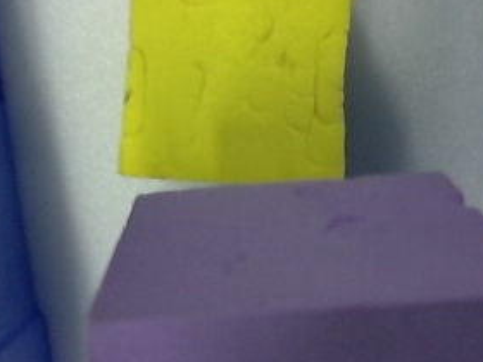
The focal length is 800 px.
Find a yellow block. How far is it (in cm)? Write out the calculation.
Pixel: (240, 28)
Endpoints: (130, 57), (344, 69)
Span in the image = sqrt((344 - 130)**2 + (69 - 57)**2) = 214 px
Real span ~ 5.4 cm
Depth = focal length * real span / span in the image = 800 * 5.4 / 214 = 20.2 cm
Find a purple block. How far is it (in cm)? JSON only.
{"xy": [325, 355], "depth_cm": 10.2}
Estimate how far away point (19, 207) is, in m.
0.265
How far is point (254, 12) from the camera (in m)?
0.199
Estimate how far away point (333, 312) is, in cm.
10.1
